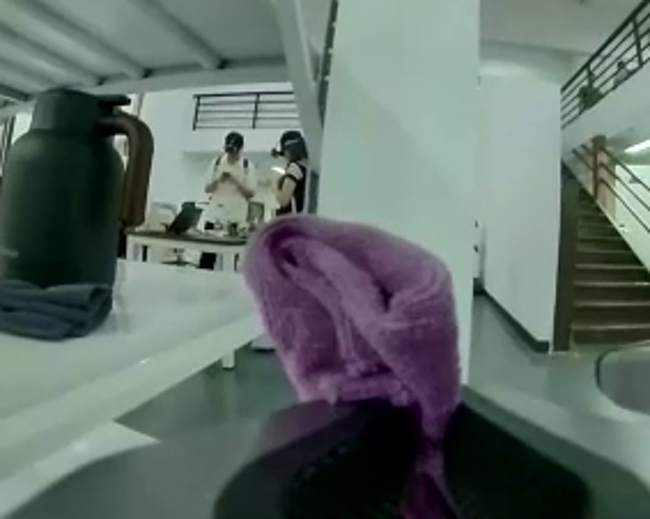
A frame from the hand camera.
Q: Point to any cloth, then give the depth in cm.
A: (352, 306), 10 centimeters
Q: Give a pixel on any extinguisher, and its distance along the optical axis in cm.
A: I don't see any extinguisher in this image.
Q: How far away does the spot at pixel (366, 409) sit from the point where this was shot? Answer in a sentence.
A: The distance from the camera to the spot at pixel (366, 409) is 9 centimeters.
